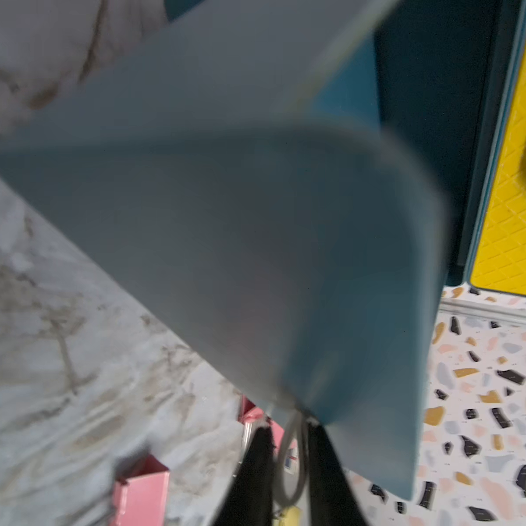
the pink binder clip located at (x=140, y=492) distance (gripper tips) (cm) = 12
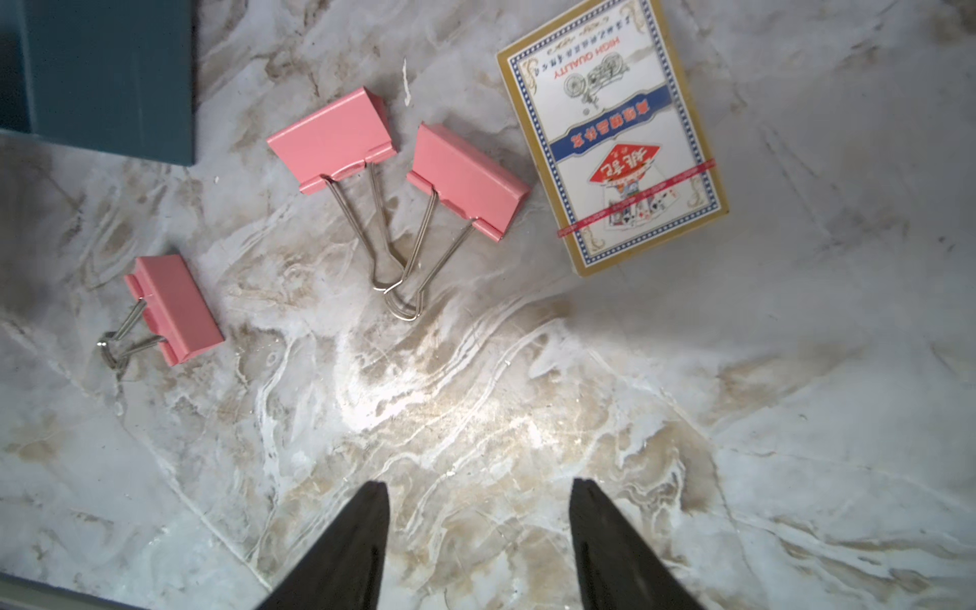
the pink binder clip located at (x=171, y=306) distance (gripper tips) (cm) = 18
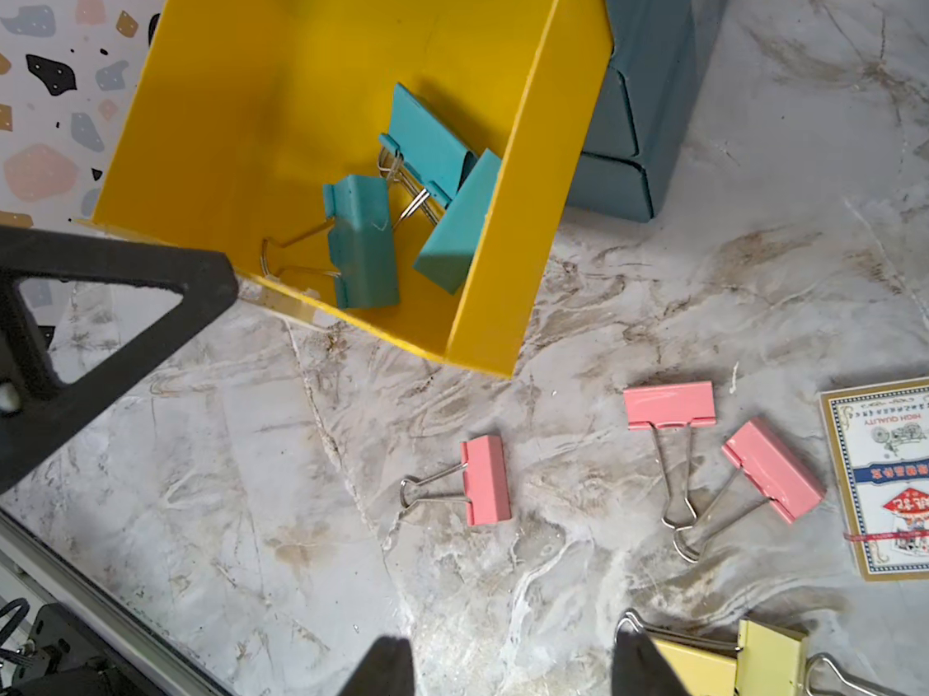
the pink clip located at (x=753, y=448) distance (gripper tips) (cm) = 25
